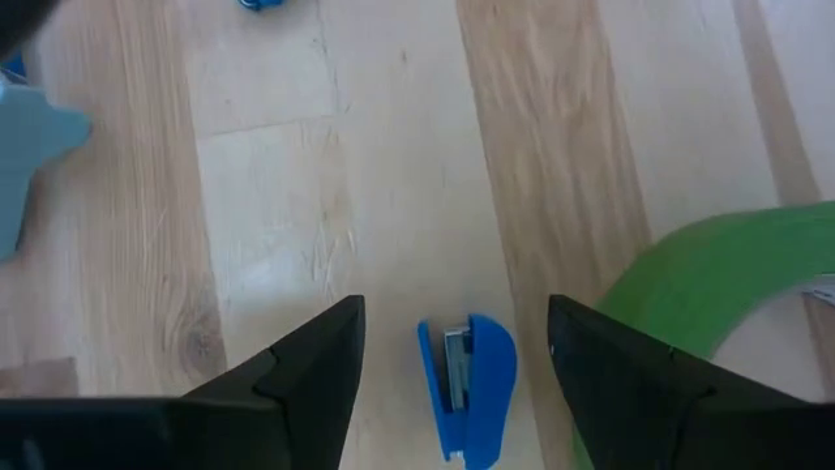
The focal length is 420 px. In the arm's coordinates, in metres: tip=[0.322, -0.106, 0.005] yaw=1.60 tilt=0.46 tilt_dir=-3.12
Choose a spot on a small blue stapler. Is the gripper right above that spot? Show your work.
Small blue stapler: at (466, 387)
Spot straight below the gripper: (453, 309)
Error right in the picture ≈ 0.002 m
Error up in the picture ≈ -0.019 m
Picture right, in the arm's axes = (cos(yaw), sin(yaw)) = (cos(1.60), sin(1.60)) = (-0.029, 1.000)
Picture up, in the arm's axes = (-sin(yaw), cos(yaw)) = (-1.000, -0.029)
Move = error right × picture right + error up × picture up = 0.002 × (-0.029, 1.000) + (-0.019) × (-1.000, -0.029) = (0.019, 0.003) m
Goal = tip + move = (0.322, -0.106) + (0.019, 0.003) = (0.341, -0.103) m
Distance to move = √(0.019² + 0.003²) = 0.019 m
Lined up (within 0.02 m)? 0.019 < 0.02, so yes
